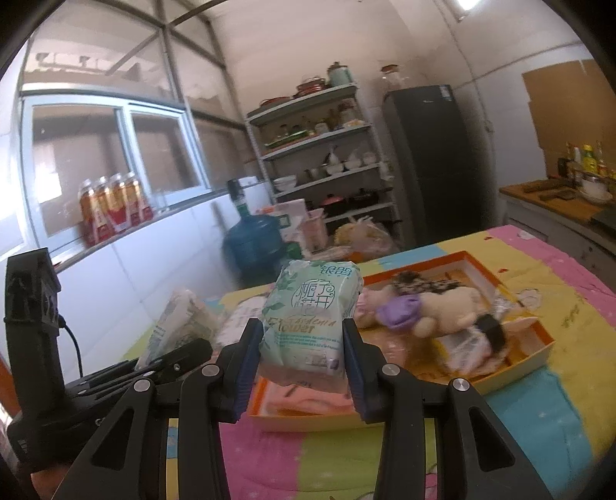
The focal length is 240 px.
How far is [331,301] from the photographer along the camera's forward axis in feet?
0.388

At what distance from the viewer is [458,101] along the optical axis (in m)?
1.382

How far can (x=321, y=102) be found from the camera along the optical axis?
5.877 ft

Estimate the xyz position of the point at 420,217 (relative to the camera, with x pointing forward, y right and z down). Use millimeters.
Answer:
(1796, 990, -380)

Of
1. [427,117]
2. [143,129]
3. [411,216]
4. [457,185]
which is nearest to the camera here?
[143,129]

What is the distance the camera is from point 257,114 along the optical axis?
1.713 meters

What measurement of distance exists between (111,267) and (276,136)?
201.9 centimetres

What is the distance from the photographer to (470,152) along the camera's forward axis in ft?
4.533

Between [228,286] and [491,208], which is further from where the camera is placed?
[491,208]

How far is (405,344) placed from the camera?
199 millimetres

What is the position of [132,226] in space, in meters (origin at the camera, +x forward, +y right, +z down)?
(0.580, -0.516, -0.111)

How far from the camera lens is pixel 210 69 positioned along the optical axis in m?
1.565

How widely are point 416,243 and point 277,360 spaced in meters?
2.307

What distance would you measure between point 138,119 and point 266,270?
3.176 ft

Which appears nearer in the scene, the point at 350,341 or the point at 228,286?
the point at 350,341

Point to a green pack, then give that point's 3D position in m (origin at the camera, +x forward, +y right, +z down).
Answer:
(312, 319), at (0.112, 0.005, 0.027)

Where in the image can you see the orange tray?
(539, 339)

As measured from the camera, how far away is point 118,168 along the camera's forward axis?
63.1cm

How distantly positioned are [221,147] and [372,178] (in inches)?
53.42
